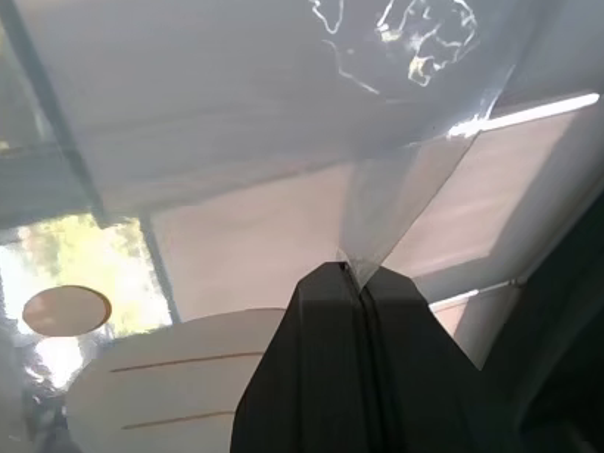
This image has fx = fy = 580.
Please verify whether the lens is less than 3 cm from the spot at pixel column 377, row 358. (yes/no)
no
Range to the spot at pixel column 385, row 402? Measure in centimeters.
6.7 cm
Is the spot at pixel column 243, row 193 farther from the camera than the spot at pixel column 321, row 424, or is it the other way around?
the spot at pixel column 243, row 193
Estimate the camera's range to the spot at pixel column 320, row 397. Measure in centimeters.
6.6 cm
